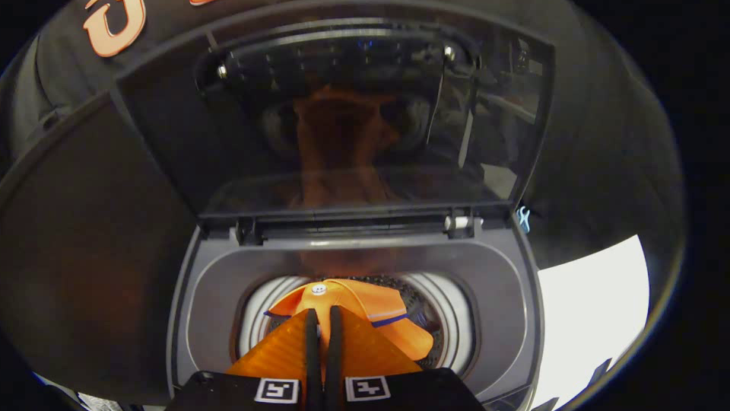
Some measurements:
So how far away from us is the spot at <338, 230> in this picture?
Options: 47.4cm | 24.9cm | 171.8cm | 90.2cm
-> 24.9cm
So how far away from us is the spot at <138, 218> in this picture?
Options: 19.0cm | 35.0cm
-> 19.0cm
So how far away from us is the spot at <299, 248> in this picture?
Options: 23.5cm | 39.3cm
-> 23.5cm
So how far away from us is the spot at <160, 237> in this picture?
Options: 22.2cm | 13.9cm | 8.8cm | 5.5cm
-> 22.2cm
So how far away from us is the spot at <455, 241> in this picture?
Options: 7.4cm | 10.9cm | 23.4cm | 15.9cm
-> 23.4cm
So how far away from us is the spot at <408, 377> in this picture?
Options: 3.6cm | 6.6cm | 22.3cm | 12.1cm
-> 6.6cm
